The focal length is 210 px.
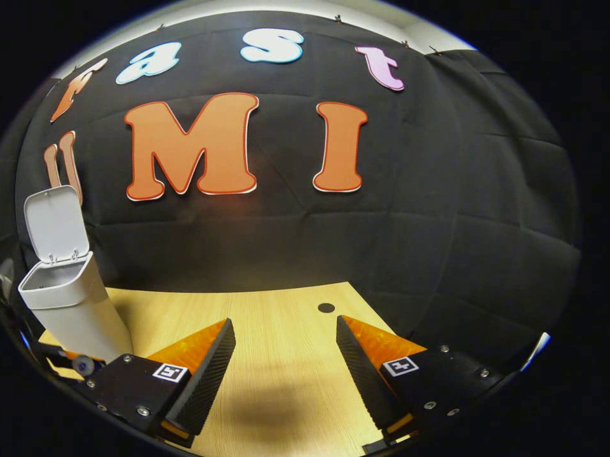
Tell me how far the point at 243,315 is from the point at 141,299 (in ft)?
1.282

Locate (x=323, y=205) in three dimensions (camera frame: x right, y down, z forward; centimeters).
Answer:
(5.7, -7.6, 59.7)

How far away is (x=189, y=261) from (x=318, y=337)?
1.496 feet

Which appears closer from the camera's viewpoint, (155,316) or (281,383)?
(281,383)

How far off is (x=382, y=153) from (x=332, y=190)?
8.87 inches

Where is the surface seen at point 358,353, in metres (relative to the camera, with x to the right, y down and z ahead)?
(0.033, 0.079, 0.091)

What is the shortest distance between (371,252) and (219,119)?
69.4cm

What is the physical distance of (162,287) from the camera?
547 mm

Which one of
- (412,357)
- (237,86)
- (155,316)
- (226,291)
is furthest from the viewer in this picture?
(226,291)

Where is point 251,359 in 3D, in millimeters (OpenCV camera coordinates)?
(-116, 358, 379)

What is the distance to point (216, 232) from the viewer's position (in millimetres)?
526

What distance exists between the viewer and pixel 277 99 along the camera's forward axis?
425mm

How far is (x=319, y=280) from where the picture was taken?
72.4 centimetres

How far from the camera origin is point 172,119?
1.162 ft

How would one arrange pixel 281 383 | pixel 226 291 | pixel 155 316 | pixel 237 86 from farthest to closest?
1. pixel 226 291
2. pixel 155 316
3. pixel 237 86
4. pixel 281 383

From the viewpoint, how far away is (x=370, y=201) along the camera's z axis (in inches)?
25.23

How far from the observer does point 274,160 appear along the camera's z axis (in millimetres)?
492

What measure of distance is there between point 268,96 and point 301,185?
29.5cm

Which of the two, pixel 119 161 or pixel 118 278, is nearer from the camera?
pixel 119 161

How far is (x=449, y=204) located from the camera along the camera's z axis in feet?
2.329

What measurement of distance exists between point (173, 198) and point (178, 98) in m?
0.315

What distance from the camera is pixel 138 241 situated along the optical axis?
1.486 feet

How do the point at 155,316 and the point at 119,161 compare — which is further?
the point at 155,316
